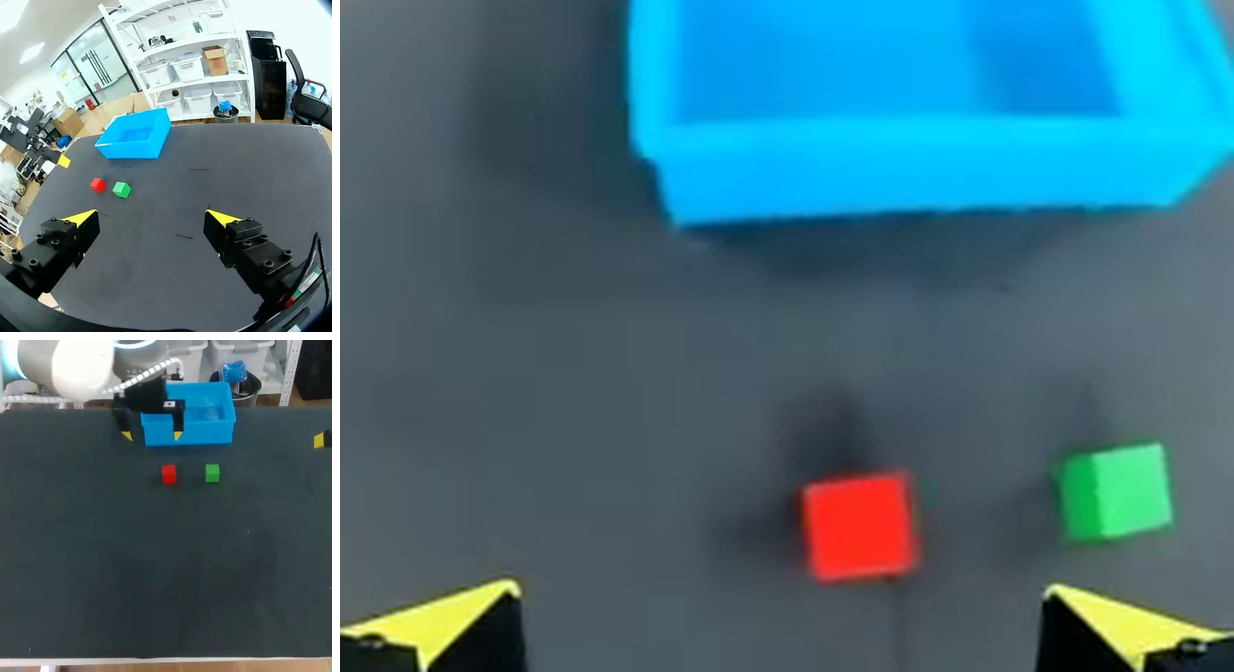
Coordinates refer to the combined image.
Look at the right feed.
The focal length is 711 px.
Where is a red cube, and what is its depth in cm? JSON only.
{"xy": [859, 518], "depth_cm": 21.9}
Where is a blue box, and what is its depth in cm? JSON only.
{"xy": [930, 68], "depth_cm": 29.8}
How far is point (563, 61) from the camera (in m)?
0.294
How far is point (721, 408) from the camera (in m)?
0.255
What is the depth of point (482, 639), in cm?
8.8
